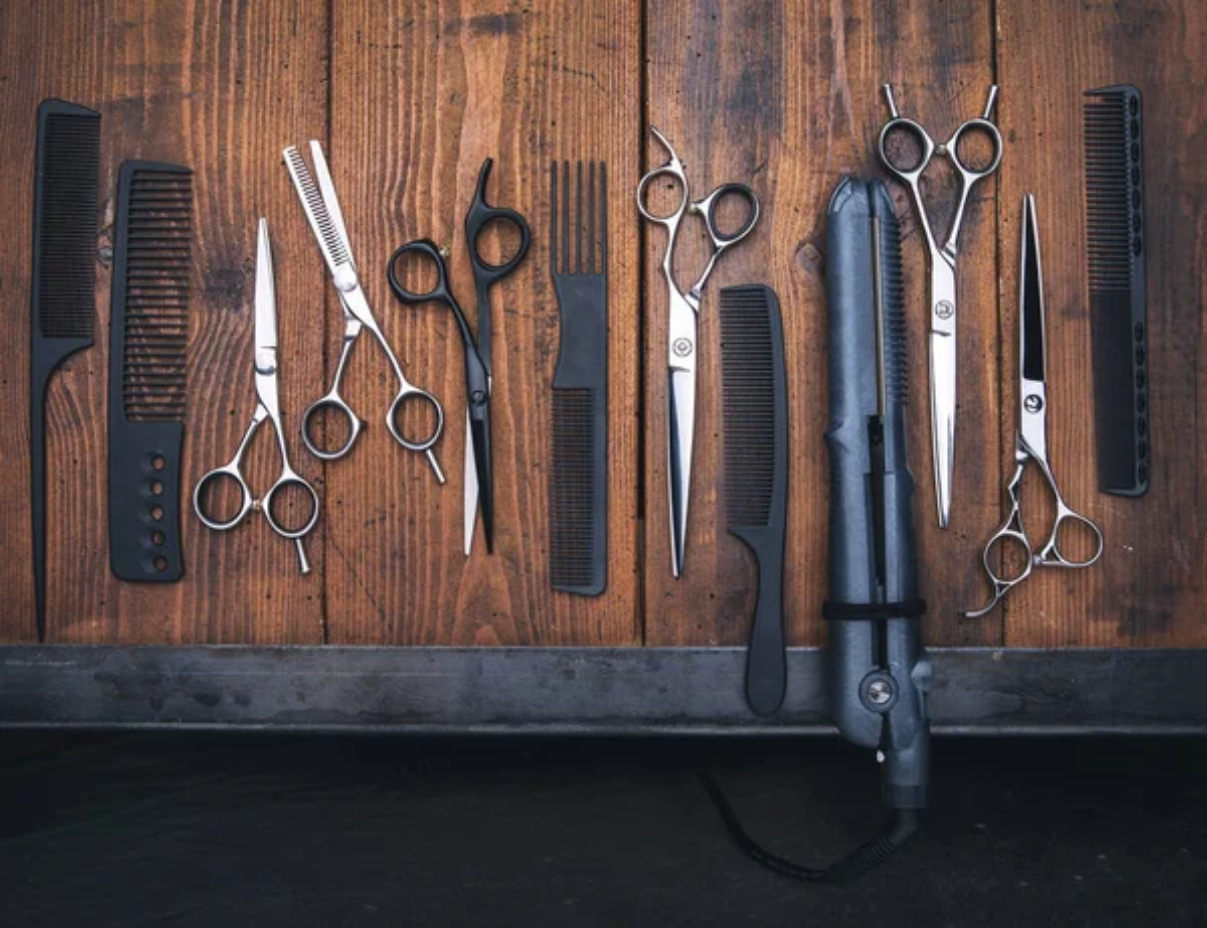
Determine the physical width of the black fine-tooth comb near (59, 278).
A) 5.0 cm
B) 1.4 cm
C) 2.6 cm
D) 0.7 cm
C) 2.6 cm

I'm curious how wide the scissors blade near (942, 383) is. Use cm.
0.9 cm.

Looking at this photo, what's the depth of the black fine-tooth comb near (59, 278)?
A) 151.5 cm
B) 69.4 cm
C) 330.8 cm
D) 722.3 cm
B) 69.4 cm

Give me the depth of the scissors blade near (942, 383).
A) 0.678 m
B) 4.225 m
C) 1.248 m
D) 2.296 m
A) 0.678 m

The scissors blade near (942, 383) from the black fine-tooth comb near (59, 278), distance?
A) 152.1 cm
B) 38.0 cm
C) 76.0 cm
B) 38.0 cm

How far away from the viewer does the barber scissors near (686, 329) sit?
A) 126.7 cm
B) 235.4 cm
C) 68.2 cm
C) 68.2 cm

